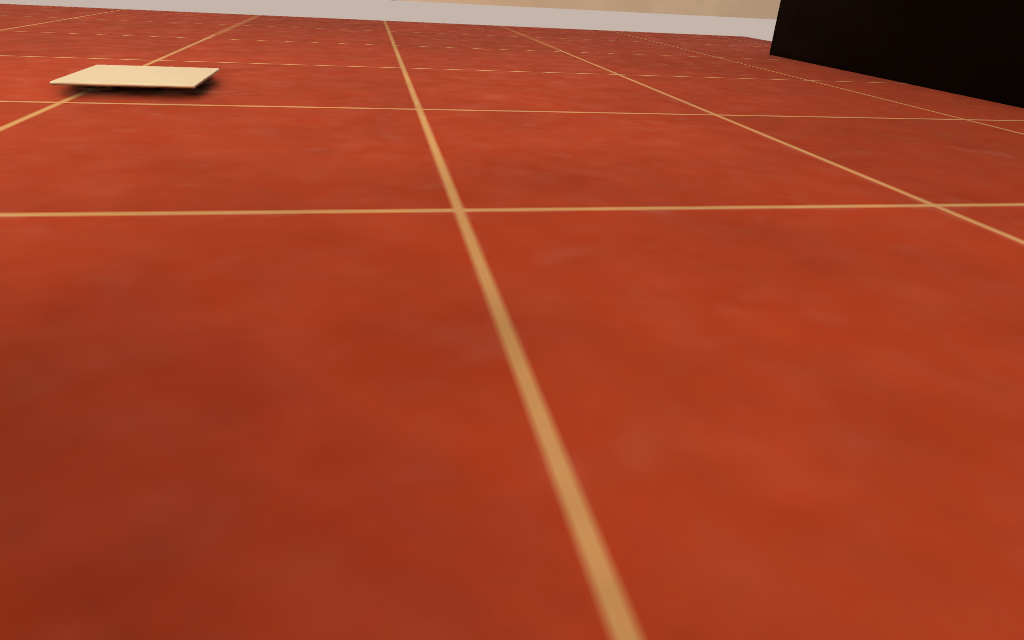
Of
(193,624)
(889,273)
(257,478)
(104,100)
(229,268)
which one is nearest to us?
(193,624)

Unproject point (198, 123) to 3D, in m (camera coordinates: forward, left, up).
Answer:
(0.779, 0.365, 0.229)

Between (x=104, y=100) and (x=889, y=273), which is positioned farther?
(x=104, y=100)

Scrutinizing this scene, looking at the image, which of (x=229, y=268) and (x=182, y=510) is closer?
(x=182, y=510)

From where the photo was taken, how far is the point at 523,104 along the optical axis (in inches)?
39.94

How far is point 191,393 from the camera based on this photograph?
0.29 metres

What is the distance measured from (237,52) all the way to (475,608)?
1.48 metres

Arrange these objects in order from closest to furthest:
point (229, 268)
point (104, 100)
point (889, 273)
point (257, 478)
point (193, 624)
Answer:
point (193, 624)
point (257, 478)
point (229, 268)
point (889, 273)
point (104, 100)

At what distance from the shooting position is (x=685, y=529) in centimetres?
23.6

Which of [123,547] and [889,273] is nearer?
[123,547]

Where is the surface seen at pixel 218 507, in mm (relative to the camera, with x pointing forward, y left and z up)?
(234, 103, -66)

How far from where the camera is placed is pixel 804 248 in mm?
504

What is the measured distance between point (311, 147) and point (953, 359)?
601 millimetres

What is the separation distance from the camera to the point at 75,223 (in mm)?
471

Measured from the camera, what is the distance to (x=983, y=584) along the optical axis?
22.1cm

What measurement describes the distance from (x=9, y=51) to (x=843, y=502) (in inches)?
61.14

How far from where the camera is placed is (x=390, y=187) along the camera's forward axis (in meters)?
0.59

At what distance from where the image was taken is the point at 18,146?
0.65m

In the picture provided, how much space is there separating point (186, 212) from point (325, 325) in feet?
0.73

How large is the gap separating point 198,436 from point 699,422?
8.26 inches

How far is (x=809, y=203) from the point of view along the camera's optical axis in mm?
614

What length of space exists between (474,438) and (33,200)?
44.3cm

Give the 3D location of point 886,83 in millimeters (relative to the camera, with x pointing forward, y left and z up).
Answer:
(1526, -854, 540)
